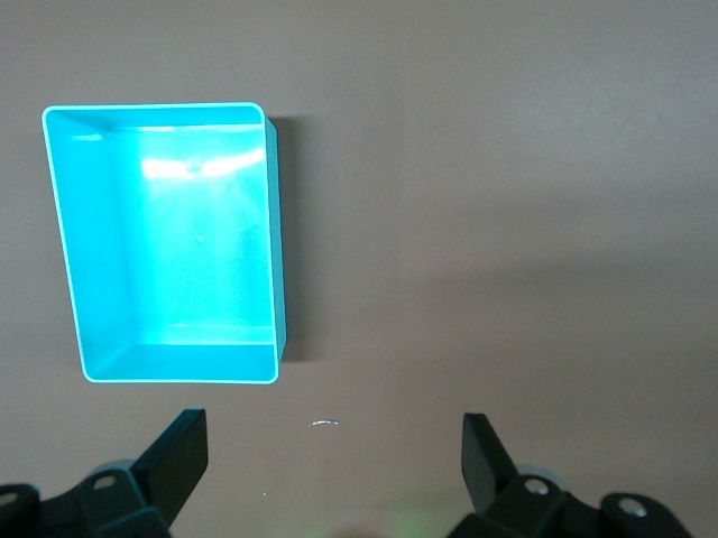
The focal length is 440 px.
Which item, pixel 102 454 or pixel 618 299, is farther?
pixel 102 454

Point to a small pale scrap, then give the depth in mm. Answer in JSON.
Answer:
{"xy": [325, 421], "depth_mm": 648}

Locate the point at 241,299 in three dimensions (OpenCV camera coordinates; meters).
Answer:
(-0.169, 0.036, 0.609)

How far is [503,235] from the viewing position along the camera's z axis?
582 mm

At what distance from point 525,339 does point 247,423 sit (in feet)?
1.400

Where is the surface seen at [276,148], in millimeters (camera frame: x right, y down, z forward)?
(-109, -159, 552)

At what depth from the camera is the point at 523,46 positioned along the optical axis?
53.0 centimetres

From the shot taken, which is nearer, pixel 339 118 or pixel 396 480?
pixel 339 118

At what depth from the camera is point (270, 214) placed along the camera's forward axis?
502mm

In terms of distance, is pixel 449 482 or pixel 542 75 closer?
pixel 542 75

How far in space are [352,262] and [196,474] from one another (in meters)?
0.459

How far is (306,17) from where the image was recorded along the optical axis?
52.7 centimetres

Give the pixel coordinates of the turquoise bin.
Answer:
(275, 224)

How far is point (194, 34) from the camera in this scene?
0.534 m

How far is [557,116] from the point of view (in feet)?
1.794

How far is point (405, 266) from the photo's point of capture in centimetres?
59.4

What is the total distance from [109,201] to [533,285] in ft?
1.904

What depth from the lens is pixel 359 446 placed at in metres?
0.657

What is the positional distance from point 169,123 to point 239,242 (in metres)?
0.172
